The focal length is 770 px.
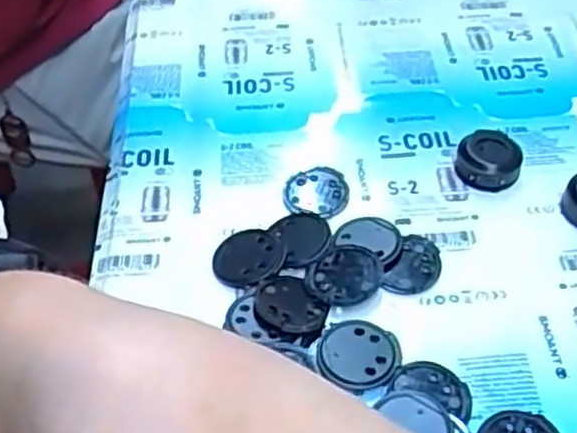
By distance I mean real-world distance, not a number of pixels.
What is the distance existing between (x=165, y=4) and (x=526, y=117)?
221 mm

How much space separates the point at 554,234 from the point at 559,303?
0.120ft

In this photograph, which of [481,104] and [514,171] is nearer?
[514,171]

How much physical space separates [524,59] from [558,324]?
0.569 ft

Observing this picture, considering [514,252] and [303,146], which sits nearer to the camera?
[514,252]

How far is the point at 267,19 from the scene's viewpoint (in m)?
0.442

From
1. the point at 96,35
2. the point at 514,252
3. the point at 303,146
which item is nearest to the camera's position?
the point at 514,252

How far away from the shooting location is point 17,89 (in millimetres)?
724

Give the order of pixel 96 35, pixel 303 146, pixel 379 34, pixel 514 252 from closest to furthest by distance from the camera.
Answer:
pixel 514 252, pixel 303 146, pixel 379 34, pixel 96 35

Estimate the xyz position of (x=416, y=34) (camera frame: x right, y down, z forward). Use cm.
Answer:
(7.3, -10.4, 43.3)

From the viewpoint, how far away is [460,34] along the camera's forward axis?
1.415ft

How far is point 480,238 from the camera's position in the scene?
0.333 meters

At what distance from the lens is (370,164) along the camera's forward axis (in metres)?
0.363

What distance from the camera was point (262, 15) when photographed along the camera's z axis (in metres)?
0.445

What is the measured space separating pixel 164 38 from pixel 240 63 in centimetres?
4.9

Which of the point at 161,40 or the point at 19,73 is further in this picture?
the point at 19,73

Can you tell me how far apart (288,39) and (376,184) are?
12.2cm

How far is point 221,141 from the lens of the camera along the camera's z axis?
377 mm

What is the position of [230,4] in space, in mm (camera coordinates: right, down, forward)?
(-34, -125, 451)

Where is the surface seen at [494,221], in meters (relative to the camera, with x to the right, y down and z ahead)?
(0.092, 0.002, 0.339)

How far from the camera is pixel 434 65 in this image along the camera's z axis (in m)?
0.412

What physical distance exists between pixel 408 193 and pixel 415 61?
0.325 ft

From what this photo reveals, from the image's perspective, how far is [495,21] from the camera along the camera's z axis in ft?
1.432
